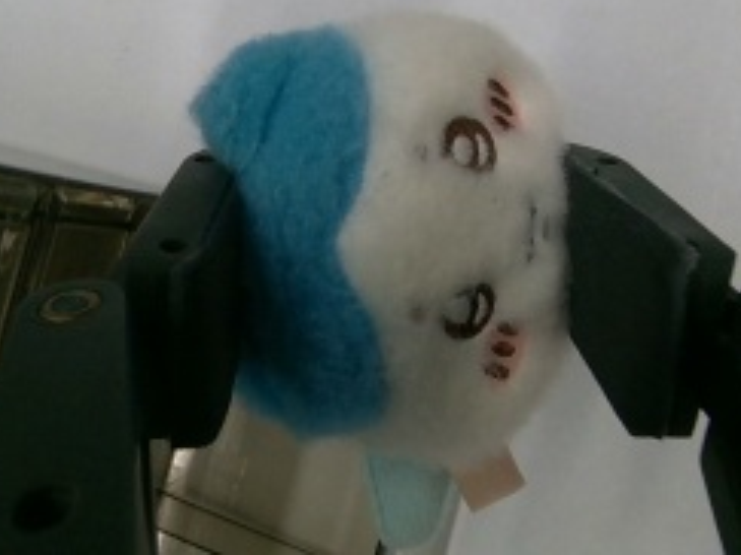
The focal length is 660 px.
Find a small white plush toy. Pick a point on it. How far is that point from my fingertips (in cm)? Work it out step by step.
Where the fingertips would meet: pixel (416, 201), depth ≈ 11.2 cm
Small white plush toy: pixel (397, 242), depth ≈ 7.2 cm
Ahead = object depth − fingertip depth = 7.2 − 11.2 = -4.0 cm
Right of the fingertips ≈ -0.5 cm
Down from the fingertips ≈ 0.4 cm
Total distance = √(ahead² + right² + down²) = √((-4.0)² + (-0.5)² + 0.4²) = 4.1 cm
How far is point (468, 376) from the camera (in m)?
0.078
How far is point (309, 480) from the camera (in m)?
0.180
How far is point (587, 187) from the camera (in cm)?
8.2
